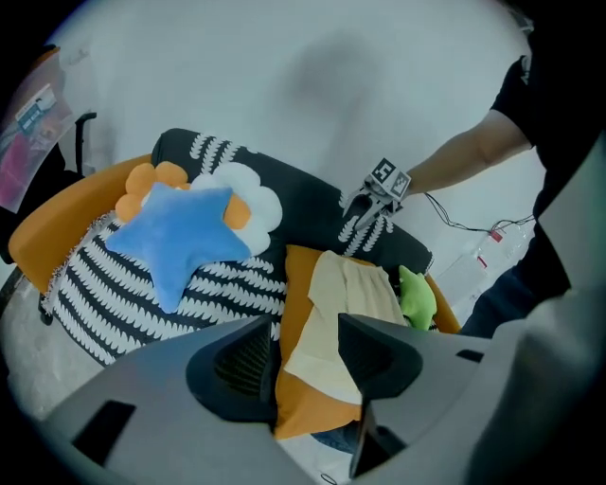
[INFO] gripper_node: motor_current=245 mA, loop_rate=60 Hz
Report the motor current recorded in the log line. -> 245 mA
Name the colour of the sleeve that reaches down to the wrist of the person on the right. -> The sleeve doesn't reach the wrist; it's a short black sleeve that leaves the forearm bare.
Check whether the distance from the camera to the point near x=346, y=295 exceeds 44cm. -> no
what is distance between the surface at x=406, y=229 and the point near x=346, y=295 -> 57.8cm
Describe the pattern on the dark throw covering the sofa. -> It has rows of white, jagged leaf-like stripes on a black background.
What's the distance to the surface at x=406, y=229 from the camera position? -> 65.5cm
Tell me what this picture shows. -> A wide-angle view from above a gripper shows an orange sofa with a patterned throw, colourful cushions and a cream-coloured cloth, while a person's arm reaches in with another gripper device.
